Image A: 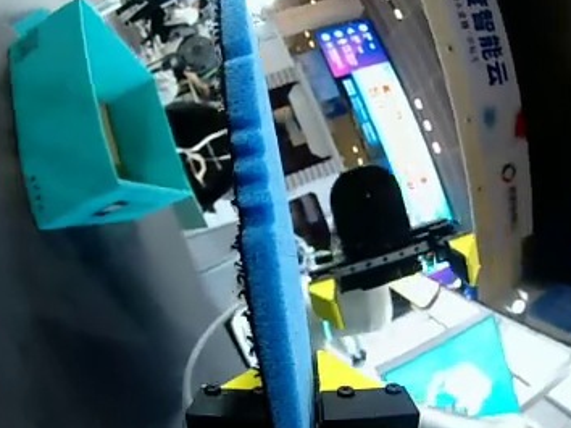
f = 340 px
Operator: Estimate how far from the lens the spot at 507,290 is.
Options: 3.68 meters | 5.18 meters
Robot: 5.18 meters
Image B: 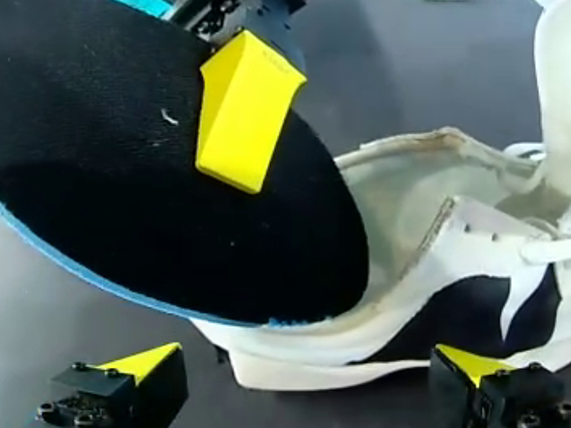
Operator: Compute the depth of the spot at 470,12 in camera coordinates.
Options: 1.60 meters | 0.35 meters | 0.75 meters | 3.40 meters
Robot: 0.35 meters
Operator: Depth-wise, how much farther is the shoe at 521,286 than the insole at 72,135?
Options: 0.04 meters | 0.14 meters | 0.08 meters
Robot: 0.04 meters
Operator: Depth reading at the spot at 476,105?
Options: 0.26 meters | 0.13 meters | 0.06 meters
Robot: 0.26 meters
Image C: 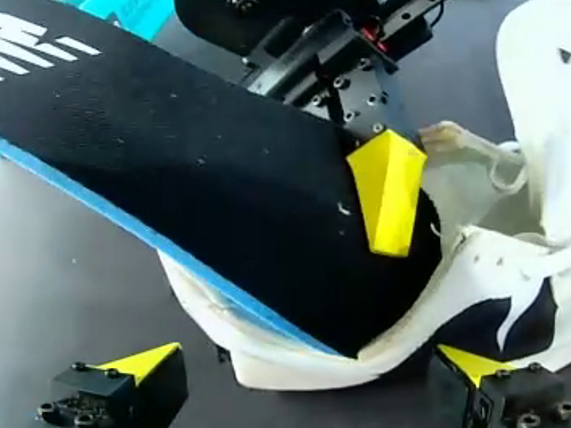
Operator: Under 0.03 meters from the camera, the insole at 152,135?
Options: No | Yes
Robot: No
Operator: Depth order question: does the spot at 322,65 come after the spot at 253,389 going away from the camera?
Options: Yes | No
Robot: No
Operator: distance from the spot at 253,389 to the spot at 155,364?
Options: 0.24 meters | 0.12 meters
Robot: 0.12 meters
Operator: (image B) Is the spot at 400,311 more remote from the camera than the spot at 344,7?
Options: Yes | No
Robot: No
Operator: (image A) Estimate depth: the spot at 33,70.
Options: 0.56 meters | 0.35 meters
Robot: 0.35 meters
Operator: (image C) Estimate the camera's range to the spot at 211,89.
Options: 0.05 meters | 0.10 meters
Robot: 0.10 meters
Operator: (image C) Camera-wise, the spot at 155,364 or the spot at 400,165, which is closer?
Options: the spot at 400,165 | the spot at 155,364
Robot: the spot at 155,364
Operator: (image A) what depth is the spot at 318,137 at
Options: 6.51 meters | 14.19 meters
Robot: 6.51 meters
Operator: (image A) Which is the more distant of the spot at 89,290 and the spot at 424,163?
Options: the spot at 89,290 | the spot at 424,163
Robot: the spot at 424,163
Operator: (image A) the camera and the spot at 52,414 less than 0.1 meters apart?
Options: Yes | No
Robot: No
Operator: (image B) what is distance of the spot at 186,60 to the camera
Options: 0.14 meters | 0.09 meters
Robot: 0.09 meters
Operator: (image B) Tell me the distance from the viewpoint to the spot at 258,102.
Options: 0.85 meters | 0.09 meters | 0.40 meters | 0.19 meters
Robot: 0.09 meters
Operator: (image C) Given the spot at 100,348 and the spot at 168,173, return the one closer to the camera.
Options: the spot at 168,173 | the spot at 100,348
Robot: the spot at 168,173
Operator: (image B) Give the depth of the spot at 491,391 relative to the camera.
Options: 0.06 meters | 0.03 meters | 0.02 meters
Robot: 0.06 meters
